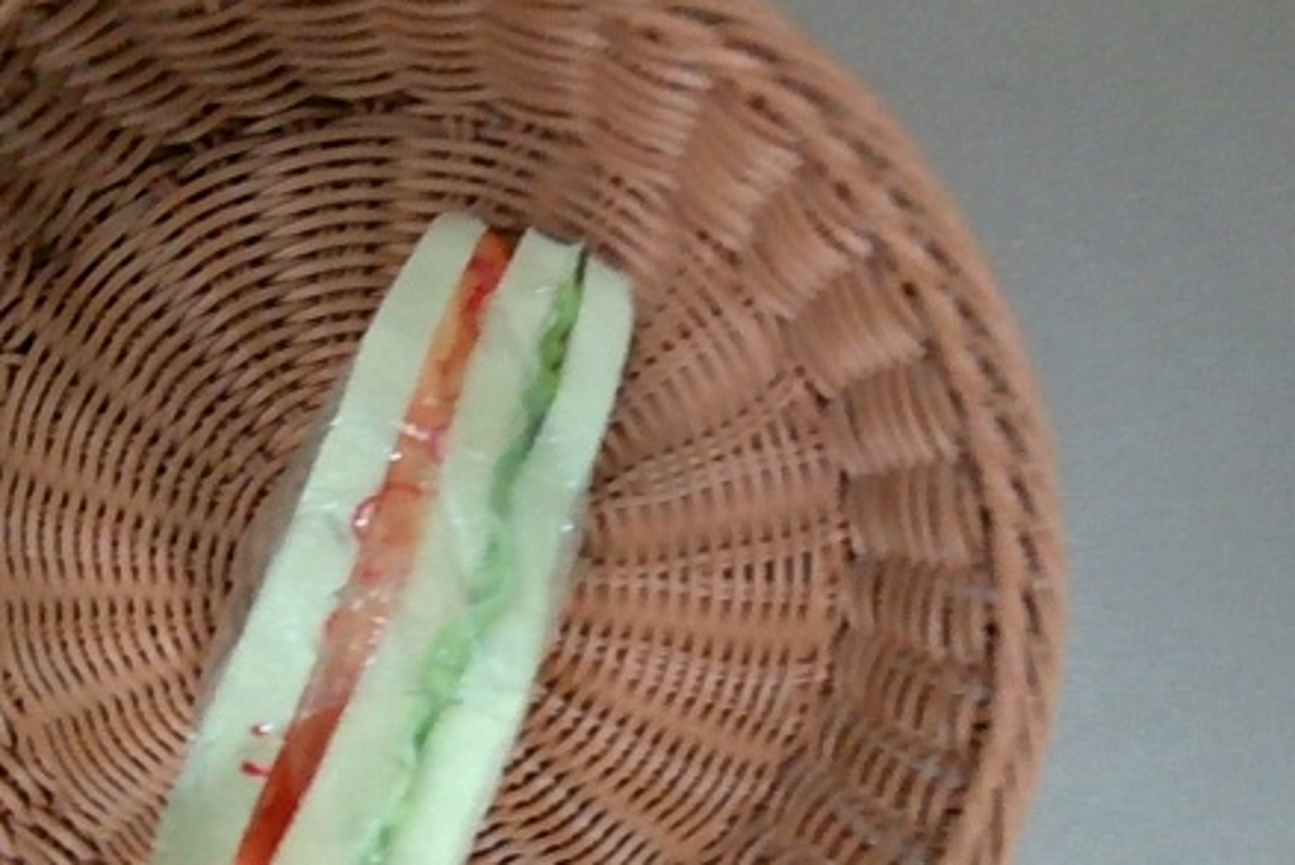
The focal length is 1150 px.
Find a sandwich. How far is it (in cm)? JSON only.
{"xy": [376, 671], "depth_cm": 19.0}
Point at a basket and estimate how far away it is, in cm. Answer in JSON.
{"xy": [45, 276], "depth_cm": 26.5}
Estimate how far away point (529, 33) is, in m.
0.229
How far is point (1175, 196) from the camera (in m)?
0.264
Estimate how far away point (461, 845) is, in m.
0.191
